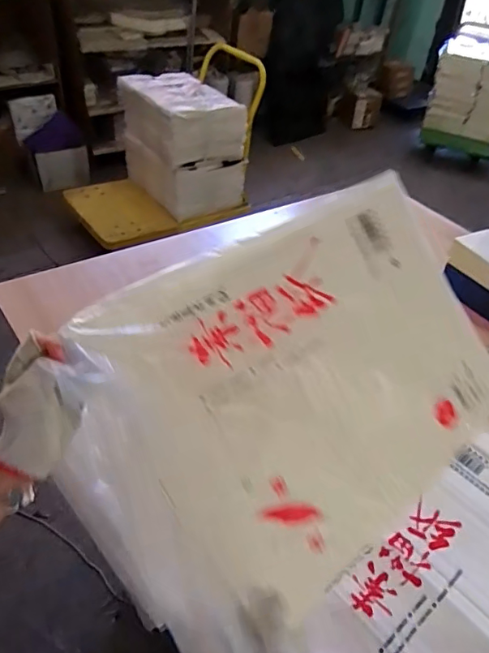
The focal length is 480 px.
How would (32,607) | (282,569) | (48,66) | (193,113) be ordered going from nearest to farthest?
(282,569)
(32,607)
(193,113)
(48,66)

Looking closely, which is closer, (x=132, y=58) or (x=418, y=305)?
(x=418, y=305)

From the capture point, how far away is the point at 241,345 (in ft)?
1.813

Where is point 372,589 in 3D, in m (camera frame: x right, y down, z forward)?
(0.170, 0.348, 0.609)

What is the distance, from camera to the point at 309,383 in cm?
56.9

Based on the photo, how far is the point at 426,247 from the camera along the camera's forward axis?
755mm

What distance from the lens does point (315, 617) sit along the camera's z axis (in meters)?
0.569

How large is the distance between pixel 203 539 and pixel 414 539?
364 mm

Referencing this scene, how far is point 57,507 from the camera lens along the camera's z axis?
1428mm

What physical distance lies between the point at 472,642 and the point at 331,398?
352mm

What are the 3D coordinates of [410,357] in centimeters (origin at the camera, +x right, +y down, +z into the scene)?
(23.1, 4.4, 66.3)

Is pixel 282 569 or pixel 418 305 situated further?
pixel 418 305

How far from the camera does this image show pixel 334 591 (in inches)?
23.50

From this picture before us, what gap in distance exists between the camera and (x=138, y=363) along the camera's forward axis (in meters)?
0.474

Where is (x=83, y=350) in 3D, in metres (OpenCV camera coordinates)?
(-0.148, 0.023, 0.446)

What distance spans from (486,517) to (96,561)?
3.496ft

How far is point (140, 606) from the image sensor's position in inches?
22.70

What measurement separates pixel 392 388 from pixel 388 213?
0.262 m

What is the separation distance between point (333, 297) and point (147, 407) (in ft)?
0.973

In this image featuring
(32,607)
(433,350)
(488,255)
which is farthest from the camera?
(32,607)

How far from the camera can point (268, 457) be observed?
1.740ft

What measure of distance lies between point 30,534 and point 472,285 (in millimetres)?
1352

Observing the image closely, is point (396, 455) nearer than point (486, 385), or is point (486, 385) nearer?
point (396, 455)
